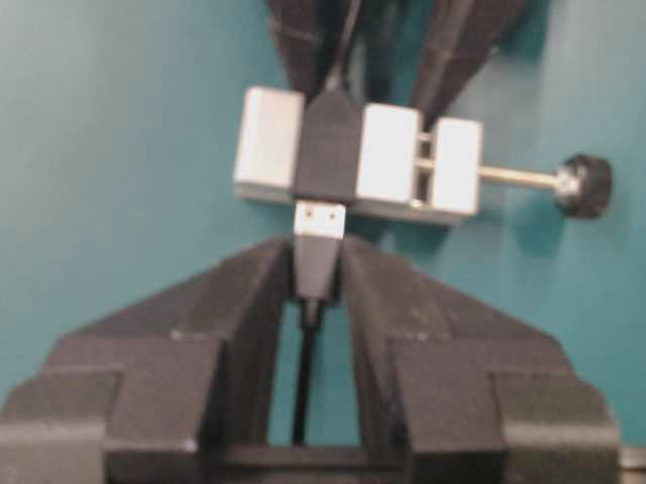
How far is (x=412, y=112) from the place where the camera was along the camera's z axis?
16.5cm

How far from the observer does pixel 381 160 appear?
0.537 feet

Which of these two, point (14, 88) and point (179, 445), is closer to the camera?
point (179, 445)

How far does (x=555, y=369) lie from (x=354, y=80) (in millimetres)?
127

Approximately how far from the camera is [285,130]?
0.164 meters

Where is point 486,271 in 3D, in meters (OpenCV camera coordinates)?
(0.048, 0.006, 0.190)

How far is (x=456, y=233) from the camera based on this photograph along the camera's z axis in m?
0.190

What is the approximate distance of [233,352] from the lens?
0.095 m

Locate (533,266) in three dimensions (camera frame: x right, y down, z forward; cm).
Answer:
(6.3, 0.4, 19.1)

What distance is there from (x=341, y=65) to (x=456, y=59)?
0.099 ft

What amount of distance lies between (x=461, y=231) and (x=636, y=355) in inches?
2.44

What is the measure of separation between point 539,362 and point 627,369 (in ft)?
0.392

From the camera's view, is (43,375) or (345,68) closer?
(43,375)

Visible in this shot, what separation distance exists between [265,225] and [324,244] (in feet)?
0.068

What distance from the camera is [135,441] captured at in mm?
72

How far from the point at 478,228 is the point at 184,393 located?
13.1 cm

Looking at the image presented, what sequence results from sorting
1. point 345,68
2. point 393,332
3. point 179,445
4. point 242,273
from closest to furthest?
point 179,445 → point 393,332 → point 242,273 → point 345,68

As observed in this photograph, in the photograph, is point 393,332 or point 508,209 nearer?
point 393,332

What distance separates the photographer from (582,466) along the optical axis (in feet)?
0.243

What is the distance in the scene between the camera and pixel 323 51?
0.188m

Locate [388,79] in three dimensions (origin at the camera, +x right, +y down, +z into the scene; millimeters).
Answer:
(20, -51, 193)

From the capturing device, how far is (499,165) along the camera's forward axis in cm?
19.3

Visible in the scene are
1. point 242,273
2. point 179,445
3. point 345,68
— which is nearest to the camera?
point 179,445
